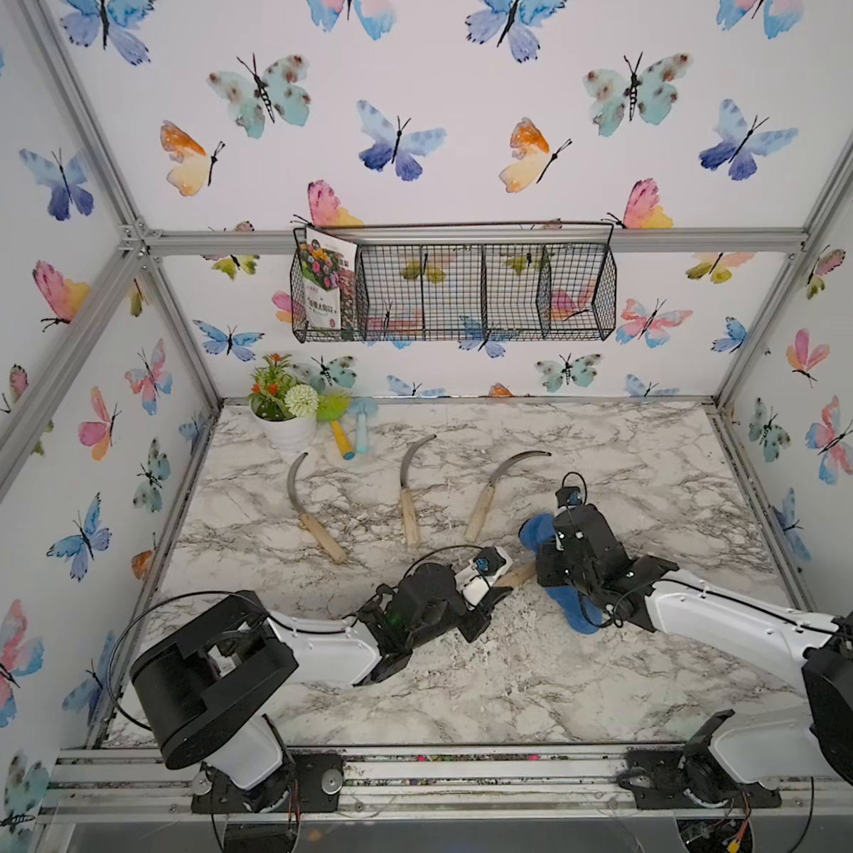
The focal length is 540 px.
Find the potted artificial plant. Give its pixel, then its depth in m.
(283, 406), 1.025 m
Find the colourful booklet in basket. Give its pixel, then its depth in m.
(327, 263), 0.891 m
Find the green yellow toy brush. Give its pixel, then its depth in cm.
(333, 409), 119.7 cm
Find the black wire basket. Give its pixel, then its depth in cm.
(559, 278), 98.6 cm
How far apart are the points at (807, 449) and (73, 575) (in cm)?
126.3
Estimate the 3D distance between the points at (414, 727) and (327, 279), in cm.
73.0
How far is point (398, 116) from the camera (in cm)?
82.7
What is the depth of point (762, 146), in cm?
85.5
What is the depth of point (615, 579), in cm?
66.4
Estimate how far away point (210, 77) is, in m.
0.778
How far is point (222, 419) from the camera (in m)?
1.199
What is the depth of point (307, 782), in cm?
74.7
